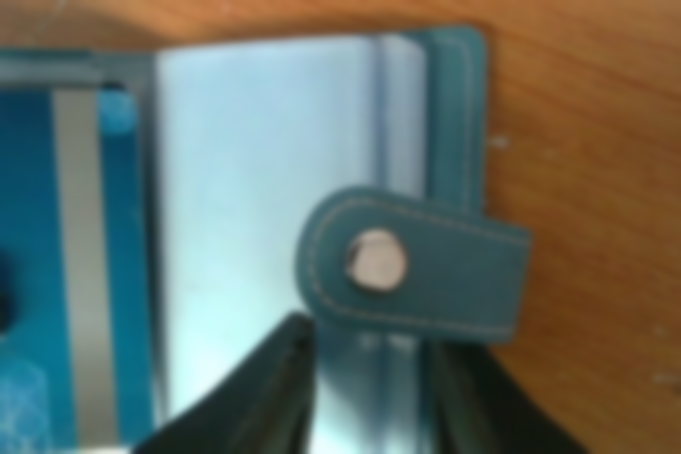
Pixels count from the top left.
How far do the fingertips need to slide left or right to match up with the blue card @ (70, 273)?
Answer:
2.6 inches to the left
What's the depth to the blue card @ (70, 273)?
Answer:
3.8 inches
